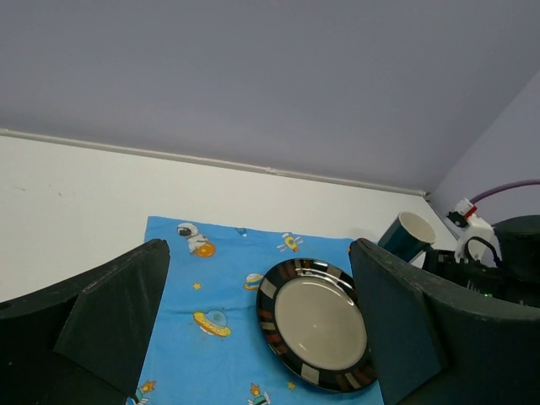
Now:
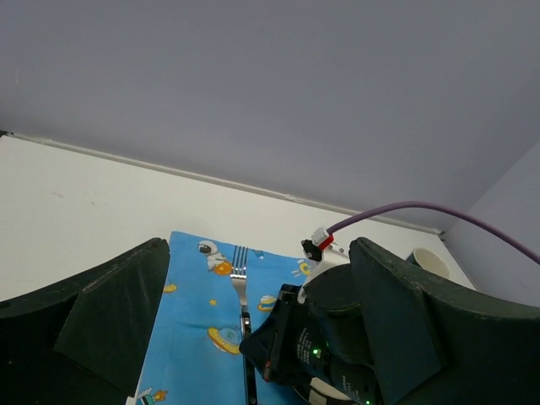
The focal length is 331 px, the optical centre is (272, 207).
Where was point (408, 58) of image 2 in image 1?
[382, 12]
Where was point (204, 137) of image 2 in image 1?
[173, 113]
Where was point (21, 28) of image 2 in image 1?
out of view
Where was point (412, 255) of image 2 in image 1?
[397, 219]
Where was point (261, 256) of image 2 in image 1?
[245, 234]
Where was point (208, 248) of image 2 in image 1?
[188, 230]
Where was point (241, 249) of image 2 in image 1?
[223, 228]
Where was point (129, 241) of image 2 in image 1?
[103, 231]
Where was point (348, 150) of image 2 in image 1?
[326, 116]
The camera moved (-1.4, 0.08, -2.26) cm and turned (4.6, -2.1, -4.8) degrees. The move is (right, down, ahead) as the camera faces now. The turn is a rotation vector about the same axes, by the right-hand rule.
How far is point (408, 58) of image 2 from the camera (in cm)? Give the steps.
Match in image 1: (382, 12)
Lens distortion: small
Without the rotation = (382, 12) rotated by (-4.6, 2.1, 4.8) degrees = (405, 54)
Shift in y = 54 - 58 = -4 px, too small to triangulate
Depth ≈ 64.6 cm
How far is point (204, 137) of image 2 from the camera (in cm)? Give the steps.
Match in image 1: (173, 113)
Lens distortion: small
Without the rotation = (173, 113) rotated by (-4.6, 2.1, 4.8) degrees = (195, 135)
Shift in x = 195 - 204 = -9 px, too small to triangulate
Depth ≈ 70.2 cm
